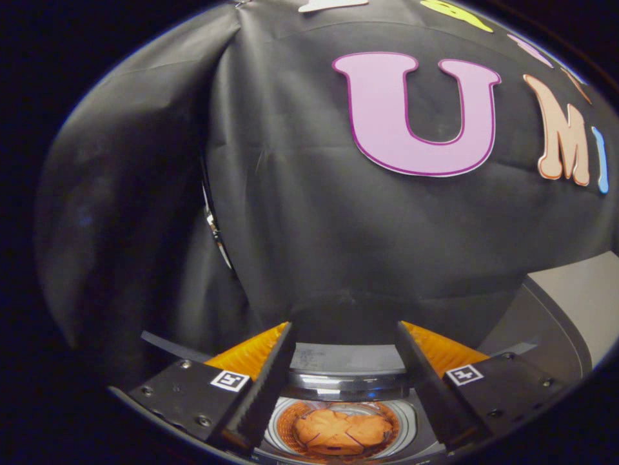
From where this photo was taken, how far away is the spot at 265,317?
That's 14.5 inches.
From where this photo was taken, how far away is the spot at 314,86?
That's 9.0 inches.
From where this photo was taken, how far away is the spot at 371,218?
That's 11.6 inches.
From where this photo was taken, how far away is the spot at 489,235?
That's 9.7 inches.
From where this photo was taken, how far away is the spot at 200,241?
That's 12.5 inches.
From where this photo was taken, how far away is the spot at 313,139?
That's 10.7 inches.
